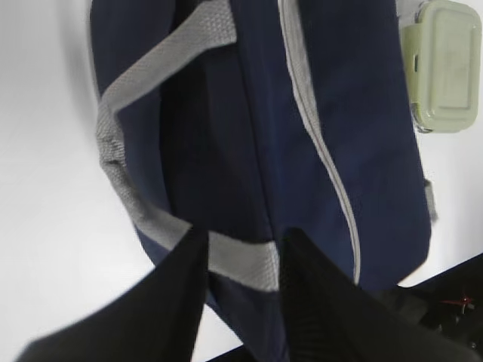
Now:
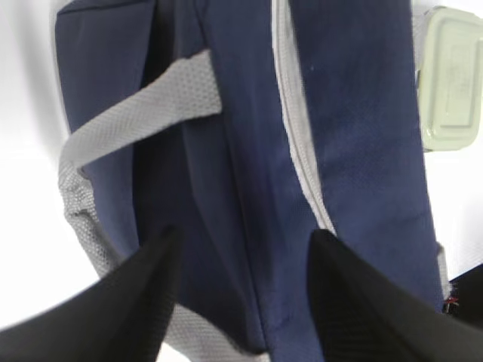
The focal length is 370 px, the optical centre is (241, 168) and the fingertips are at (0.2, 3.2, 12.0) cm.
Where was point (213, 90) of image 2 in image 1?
[230, 23]
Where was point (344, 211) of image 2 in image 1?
[341, 142]
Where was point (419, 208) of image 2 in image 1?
[406, 140]
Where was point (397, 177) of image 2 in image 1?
[387, 111]
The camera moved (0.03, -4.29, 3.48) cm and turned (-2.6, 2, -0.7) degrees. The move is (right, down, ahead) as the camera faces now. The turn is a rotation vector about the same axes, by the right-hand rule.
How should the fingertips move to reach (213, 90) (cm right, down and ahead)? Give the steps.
Same point in image 1: (230, 23)
Lens distortion: small
Corrected for the turn = (230, 23) rotated by (2.6, -2, 0.7) degrees = (219, 3)
Disparity in y = 3 − 90 = -87 px
Pixels from centre = 3 − 168 = -165 px
Depth = (focal length × move down − pixels from centre × move ahead) / disparity = (370 × (-4.29) − (-165) × 3.48) / (-87) = (-1587.3 − (-574.2)) / (-87) = -1013.1 / (-87) = 11.6 cm
Right of the camera = (x − centre x) × depth / focal length = (213 − 241) × 11.6 / 370 = -0.9 cm
Down from the camera = (y − centre y) × depth / focal length = (90 − 168) × 11.6 / 370 = -2.4 cm
From the fingertips = (right, down, depth) − fingertips = (-0.9, -2.4, 11.6) − (0.2, 3.2, 12.0) = (-1.1, -5.6, -0.4) cm
Would closing now pinch that exact spot? no
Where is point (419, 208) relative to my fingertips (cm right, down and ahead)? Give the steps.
Same point in image 1: (406, 140)
Lens distortion: small
Corrected for the turn = (406, 140) rotated by (2.6, -2, 0.7) degrees = (392, 126)
Disparity in y = 126 − 208 = -82 px
Pixels from centre = 126 − 168 = -42 px
Depth = (focal length × move down − pixels from centre × move ahead) / disparity = (370 × (-4.29) − (-42) × 3.48) / (-82) = (-1587.3 − (-146.16)) / (-82) = -1441.14 / (-82) = 17.6 cm
Right of the camera = (x − centre x) × depth / focal length = (419 − 241) × 17.6 / 370 = 8.5 cm
Down from the camera = (y − centre y) × depth / focal length = (208 − 168) × 17.6 / 370 = 1.9 cm
From the fingertips = (right, down, depth) − fingertips = (8.5, 1.9, 17.6) − (0.2, 3.2, 12.0) = (8.3, -1.3, 5.6) cm
Would closing now pinch that exact spot? no
